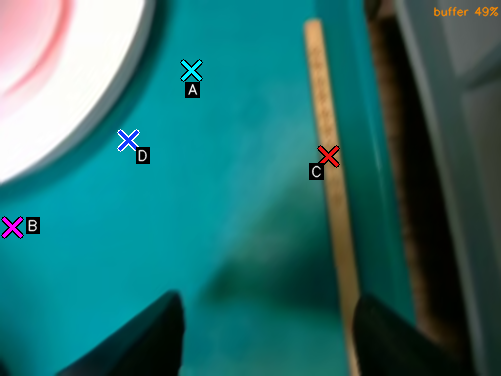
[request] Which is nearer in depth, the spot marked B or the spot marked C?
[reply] spot marked C
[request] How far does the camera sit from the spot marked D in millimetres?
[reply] 150
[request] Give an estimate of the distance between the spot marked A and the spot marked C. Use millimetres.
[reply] 70
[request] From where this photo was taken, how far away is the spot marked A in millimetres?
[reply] 147
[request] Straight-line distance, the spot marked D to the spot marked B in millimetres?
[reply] 68
